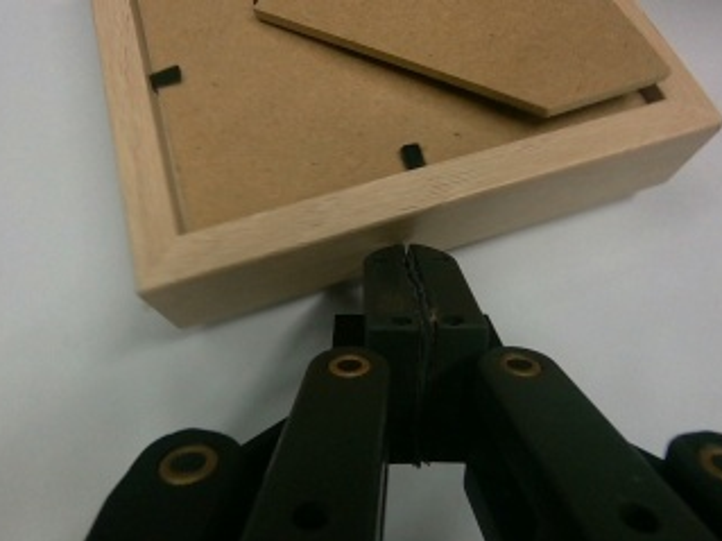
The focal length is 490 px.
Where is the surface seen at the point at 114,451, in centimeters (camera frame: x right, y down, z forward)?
(-5.4, 3.9, 10.6)

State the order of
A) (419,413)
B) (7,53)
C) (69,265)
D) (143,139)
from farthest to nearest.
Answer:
1. (7,53)
2. (69,265)
3. (143,139)
4. (419,413)

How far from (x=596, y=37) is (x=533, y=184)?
42mm

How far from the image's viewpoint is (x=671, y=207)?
129 mm

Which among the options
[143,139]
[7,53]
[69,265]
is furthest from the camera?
[7,53]

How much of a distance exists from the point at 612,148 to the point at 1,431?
142mm

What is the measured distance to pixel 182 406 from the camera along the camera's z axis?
4.32 inches

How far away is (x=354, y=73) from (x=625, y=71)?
0.196 ft

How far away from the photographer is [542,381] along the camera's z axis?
0.215ft

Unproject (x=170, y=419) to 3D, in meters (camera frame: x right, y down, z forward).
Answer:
(-0.042, 0.033, 0.109)

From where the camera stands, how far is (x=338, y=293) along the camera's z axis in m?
0.107

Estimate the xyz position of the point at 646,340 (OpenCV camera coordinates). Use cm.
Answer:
(6.7, 1.7, 11.5)

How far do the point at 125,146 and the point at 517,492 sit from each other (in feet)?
0.297

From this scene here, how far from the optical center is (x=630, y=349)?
11.4cm

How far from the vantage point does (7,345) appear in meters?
0.115

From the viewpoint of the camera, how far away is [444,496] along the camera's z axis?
102 millimetres

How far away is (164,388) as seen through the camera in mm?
111

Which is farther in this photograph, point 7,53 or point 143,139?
point 7,53

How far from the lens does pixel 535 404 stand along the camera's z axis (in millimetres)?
61

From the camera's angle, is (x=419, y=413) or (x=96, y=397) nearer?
(x=419, y=413)

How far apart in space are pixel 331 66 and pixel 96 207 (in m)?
0.072

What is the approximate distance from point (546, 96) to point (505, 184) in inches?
0.94

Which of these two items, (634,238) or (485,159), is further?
(634,238)
